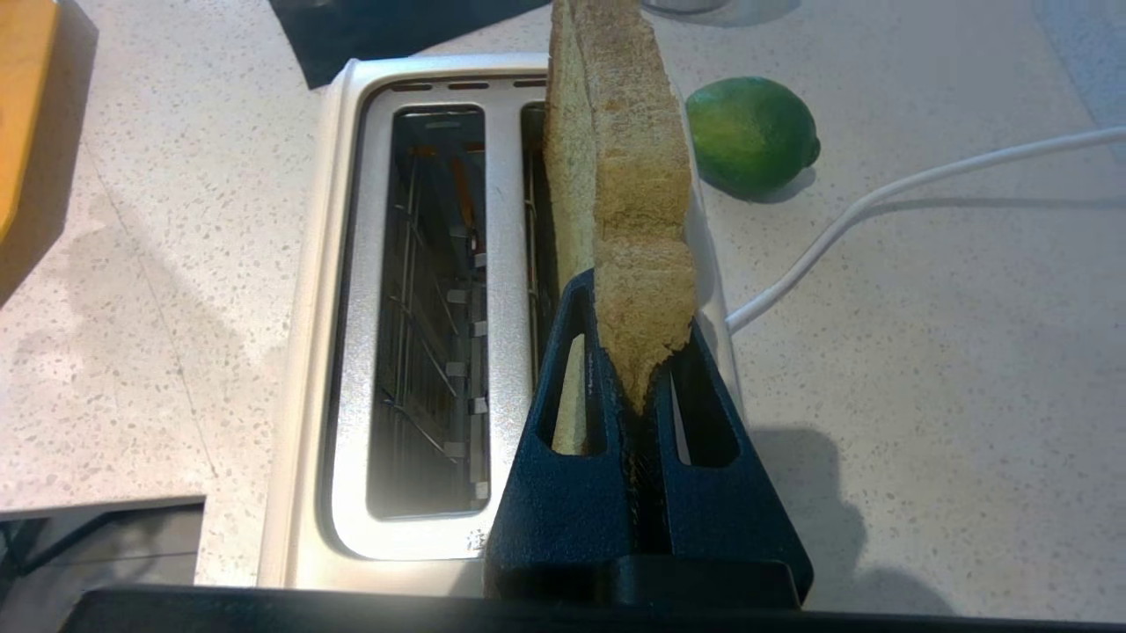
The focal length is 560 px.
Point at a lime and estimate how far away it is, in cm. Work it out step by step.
Position in the image: (756, 143)
Edges: (743, 77), (766, 195)
Size in pixels = sqrt((766 - 743)^2 + (195 - 77)^2) = 120 px
Actual size ≈ 7.1 cm
Distance = focal length * actual size / size in pixels = 560 * 7.1 / 120 = 33.1 cm
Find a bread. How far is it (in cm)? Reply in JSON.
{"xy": [616, 146], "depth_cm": 9.6}
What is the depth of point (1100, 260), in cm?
36.8
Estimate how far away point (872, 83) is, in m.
0.409
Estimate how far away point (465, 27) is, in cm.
41.5
